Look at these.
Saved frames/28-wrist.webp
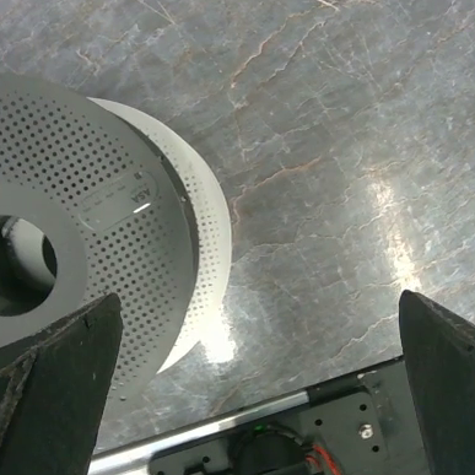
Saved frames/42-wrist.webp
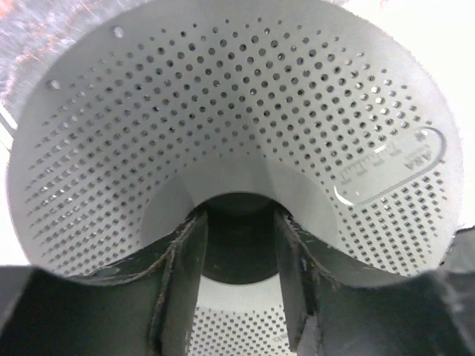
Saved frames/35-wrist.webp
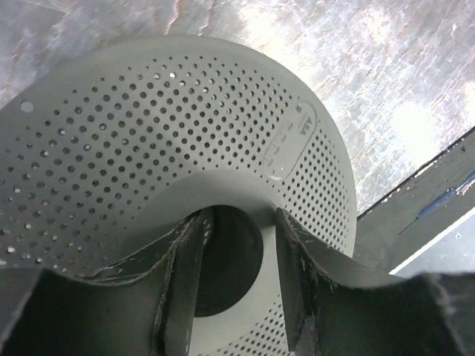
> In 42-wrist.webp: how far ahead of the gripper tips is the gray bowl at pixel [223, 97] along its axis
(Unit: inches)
0.8
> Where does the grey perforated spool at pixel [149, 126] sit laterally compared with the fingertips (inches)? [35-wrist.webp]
1.4 to the left
